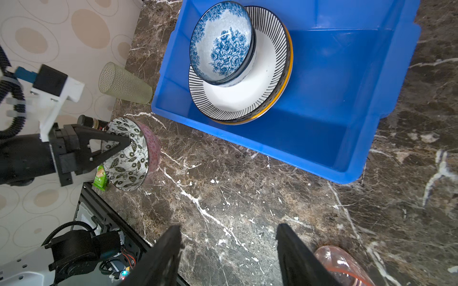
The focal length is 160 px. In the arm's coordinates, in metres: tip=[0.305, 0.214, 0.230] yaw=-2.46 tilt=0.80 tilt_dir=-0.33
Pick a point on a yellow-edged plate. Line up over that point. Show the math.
Yellow-edged plate: at (288, 74)
Where the gripper would land: (286, 192)
Error right in the image ≈ 0.025 m
Error up in the image ≈ 0.177 m
Image right, in the arm's axes = (cos(yaw), sin(yaw)) = (cos(-2.46), sin(-2.46)) = (-0.777, -0.630)
Image up, in the arm's axes = (-sin(yaw), cos(yaw)) = (0.630, -0.777)
Move = error right × image right + error up × image up = 0.025 × (-0.777, -0.630) + 0.177 × (0.630, -0.777) = (0.092, -0.153) m
Goal = tip + move = (0.305, 0.214) + (0.092, -0.153) = (0.397, 0.061) m
Length of the move = √(0.092² + (-0.153)²) = 0.179 m
Already lined up (within 0.02 m)? 0.179 ≥ 0.02, so no
